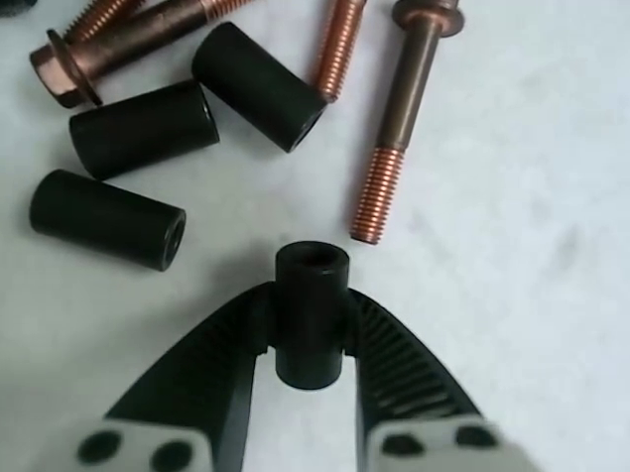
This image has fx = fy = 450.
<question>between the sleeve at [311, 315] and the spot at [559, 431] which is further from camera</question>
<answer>The spot at [559, 431]</answer>
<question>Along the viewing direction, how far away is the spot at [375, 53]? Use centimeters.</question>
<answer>13.6 centimeters</answer>
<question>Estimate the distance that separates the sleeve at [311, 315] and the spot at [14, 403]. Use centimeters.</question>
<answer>8.8 centimeters</answer>
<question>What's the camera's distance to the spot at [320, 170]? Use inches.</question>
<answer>5.3 inches</answer>
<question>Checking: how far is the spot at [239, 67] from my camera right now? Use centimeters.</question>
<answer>11.8 centimeters</answer>
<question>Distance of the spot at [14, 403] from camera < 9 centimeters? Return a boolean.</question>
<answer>False</answer>
